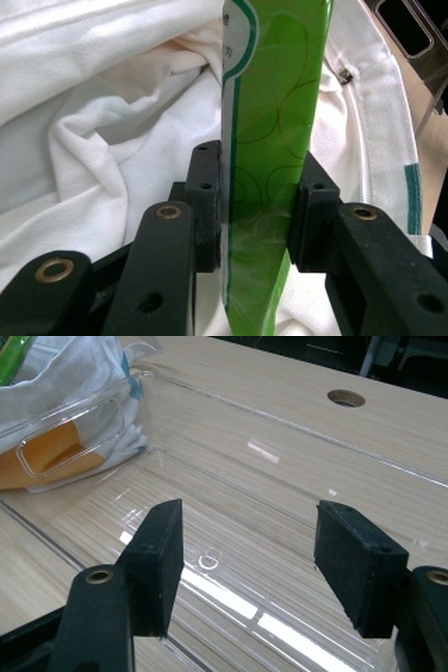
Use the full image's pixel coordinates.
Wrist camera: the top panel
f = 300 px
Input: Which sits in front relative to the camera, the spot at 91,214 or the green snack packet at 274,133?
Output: the green snack packet at 274,133
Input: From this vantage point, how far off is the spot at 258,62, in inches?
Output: roughly 2.8 inches
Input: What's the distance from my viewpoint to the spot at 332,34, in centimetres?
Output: roughly 19.2 centimetres
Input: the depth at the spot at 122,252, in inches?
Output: roughly 2.9 inches
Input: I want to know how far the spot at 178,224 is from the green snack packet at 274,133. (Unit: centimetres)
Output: roughly 3.4 centimetres
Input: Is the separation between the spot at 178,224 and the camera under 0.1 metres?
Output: yes
